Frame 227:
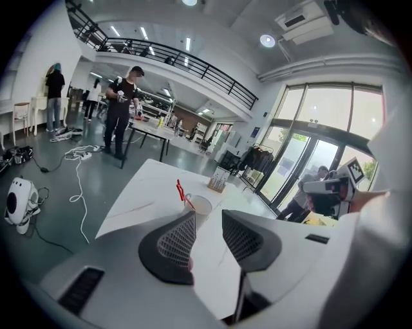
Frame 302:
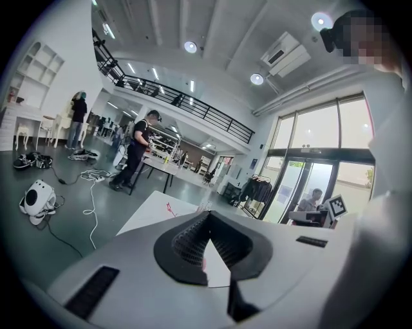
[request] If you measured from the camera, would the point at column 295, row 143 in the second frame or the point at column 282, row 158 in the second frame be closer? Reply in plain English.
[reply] Of the two, the point at column 295, row 143 in the second frame and the point at column 282, row 158 in the second frame, the one nearest the camera is the point at column 295, row 143 in the second frame.
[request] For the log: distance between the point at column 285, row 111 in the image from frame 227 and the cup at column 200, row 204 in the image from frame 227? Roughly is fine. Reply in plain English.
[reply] A straight line from the point at column 285, row 111 in the image from frame 227 to the cup at column 200, row 204 in the image from frame 227 would be 432 centimeters long.
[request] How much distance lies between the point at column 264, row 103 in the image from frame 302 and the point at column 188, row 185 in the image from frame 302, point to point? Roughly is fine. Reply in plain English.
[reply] In the real scene, the point at column 264, row 103 in the image from frame 302 and the point at column 188, row 185 in the image from frame 302 are separated by 565 centimeters, point to point.
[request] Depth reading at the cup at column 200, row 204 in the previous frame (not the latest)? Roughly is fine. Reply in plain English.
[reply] The camera sees the cup at column 200, row 204 in the previous frame (not the latest) at a depth of 30 centimeters.
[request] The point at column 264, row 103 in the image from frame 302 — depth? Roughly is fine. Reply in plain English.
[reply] Looking through the camera, the point at column 264, row 103 in the image from frame 302 is about 433 centimeters away.
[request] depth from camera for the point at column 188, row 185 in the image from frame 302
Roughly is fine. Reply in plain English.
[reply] The point at column 188, row 185 in the image from frame 302 appears at a camera distance of 371 centimeters.
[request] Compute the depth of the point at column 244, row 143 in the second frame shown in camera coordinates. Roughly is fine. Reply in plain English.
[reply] The camera is separated from the point at column 244, row 143 in the second frame shown by 428 centimeters.
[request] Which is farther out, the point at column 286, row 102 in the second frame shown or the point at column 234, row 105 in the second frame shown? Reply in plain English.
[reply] Of the point at column 286, row 102 in the second frame shown and the point at column 234, row 105 in the second frame shown, the one farther from the camera is the point at column 234, row 105 in the second frame shown.
